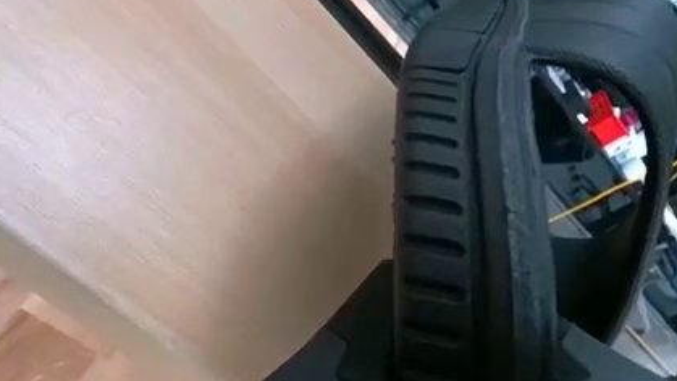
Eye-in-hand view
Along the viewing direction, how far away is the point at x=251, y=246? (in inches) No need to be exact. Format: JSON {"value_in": 6}
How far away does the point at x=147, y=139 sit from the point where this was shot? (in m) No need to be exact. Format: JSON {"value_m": 0.14}
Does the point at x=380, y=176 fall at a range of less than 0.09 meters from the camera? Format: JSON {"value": false}
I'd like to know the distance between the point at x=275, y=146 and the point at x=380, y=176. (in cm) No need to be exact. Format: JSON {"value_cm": 5}
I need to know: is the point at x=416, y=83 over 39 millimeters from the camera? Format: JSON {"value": true}
